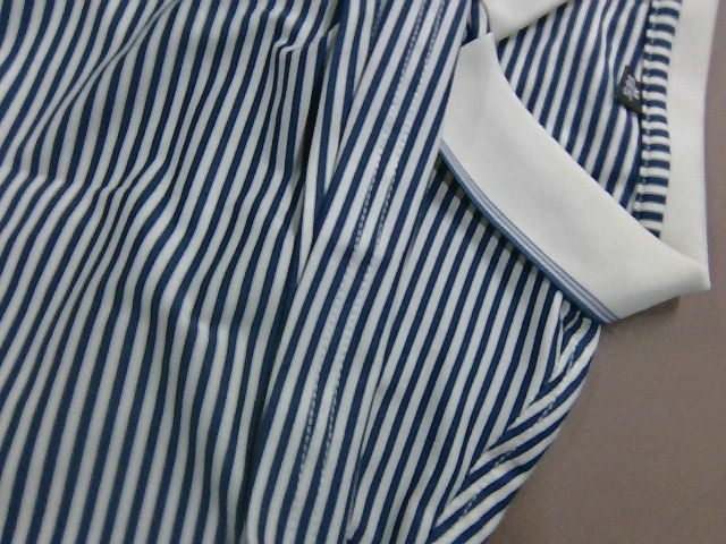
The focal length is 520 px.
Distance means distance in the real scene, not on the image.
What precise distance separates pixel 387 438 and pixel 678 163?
0.152 meters

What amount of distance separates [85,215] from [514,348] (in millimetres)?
155

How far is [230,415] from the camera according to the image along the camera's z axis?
0.162 metres

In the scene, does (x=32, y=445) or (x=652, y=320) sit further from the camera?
(x=652, y=320)

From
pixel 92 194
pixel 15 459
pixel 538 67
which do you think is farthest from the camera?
pixel 538 67

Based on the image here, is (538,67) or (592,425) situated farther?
(538,67)

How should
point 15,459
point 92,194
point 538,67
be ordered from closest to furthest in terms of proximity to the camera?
point 15,459 → point 92,194 → point 538,67

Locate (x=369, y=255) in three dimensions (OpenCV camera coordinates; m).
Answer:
(0.002, -0.005, 0.177)

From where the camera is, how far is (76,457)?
6.15 inches

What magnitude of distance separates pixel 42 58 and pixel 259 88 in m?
0.078

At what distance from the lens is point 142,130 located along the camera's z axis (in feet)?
0.617

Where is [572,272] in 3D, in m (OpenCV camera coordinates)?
(0.074, 0.001, 0.187)

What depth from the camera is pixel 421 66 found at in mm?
193

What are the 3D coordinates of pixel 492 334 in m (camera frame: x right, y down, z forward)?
(0.045, 0.023, 0.185)

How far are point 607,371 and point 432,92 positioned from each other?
12.0 centimetres

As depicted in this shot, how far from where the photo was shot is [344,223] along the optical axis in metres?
0.178

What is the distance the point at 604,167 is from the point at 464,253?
6.7cm

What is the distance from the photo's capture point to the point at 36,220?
0.576 feet

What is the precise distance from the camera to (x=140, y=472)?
15.8 cm

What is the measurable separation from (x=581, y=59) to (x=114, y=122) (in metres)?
0.180

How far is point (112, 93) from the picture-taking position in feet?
0.610

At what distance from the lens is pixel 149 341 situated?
0.533ft
